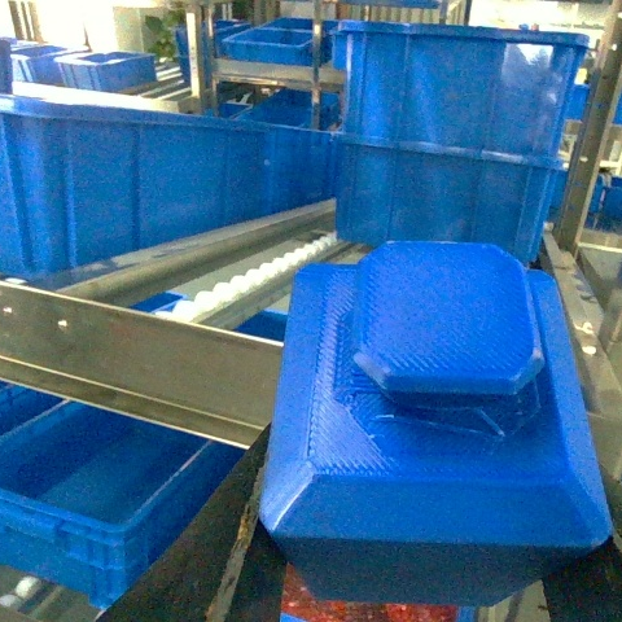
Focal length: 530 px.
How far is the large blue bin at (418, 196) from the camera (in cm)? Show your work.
Physical span ≈ 32.7 cm
Opposite edges: (336, 187), (546, 210)
Apparent span = sqrt((546 - 336)^2 + (210 - 187)^2) = 211 px
Depth = focal length * physical span / apparent span = 530 * 32.7 / 211 = 82.1 cm
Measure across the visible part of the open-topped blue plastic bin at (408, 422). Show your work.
Physical span ≈ 4.2 cm
Opposite edges: (273, 419), (588, 427)
Apparent span = sqrt((588 - 273)^2 + (427 - 419)^2) = 315 px
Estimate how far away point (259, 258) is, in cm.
78.5
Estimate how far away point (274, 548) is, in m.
0.069
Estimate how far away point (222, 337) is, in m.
0.401
